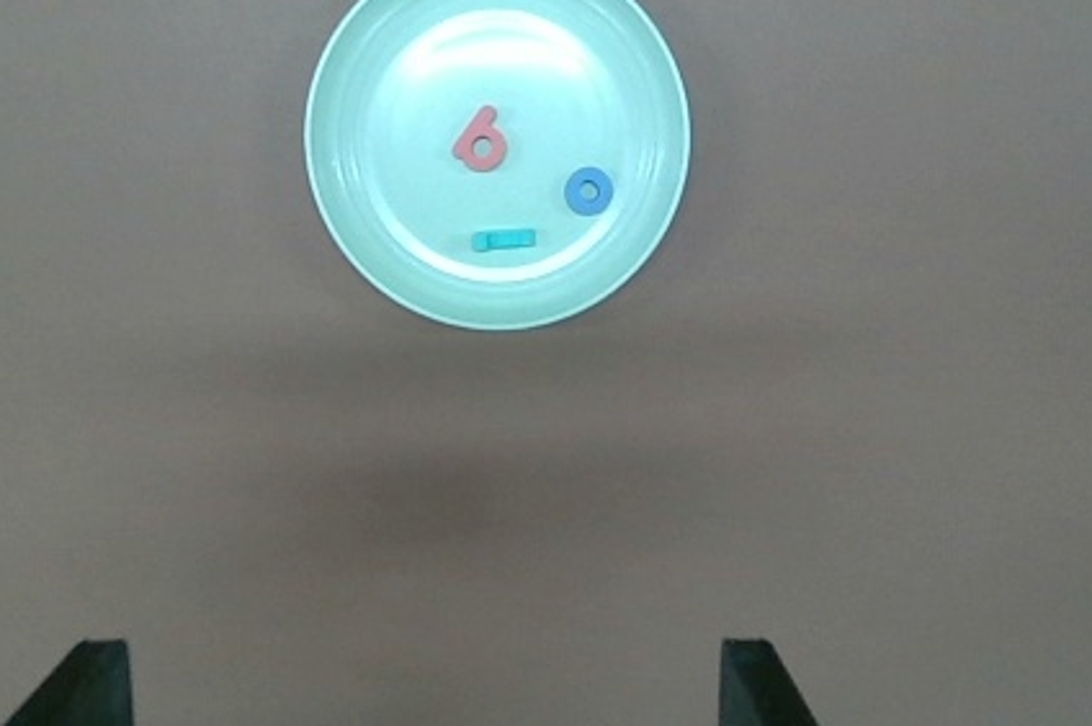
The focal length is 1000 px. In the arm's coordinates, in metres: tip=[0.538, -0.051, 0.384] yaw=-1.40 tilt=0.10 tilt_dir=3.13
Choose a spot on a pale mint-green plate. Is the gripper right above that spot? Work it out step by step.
Pale mint-green plate: pixel (511, 227)
Going straight down, the gripper lands at: (486, 266)
Error right in the image ≈ 0.014 m
Error up in the image ≈ 0.020 m
Image right, in the arm's axes = (cos(yaw), sin(yaw)) = (cos(-1.40), sin(-1.40)) = (0.170, -0.985)
Image up, in the arm's axes = (-sin(yaw), cos(yaw)) = (0.985, 0.170)
Move = error right · image right + error up · image up = 0.014 · (0.170, -0.985) + 0.020 · (0.985, 0.170) = (0.022, -0.010) m
Goal = tip + move = (0.538, -0.051) + (0.022, -0.010) = (0.560, -0.061) m
Length of the move = √(0.022² + (-0.010)²) = 0.024 m
Lined up (within 0.02 m)? 0.024 ≥ 0.02, so no
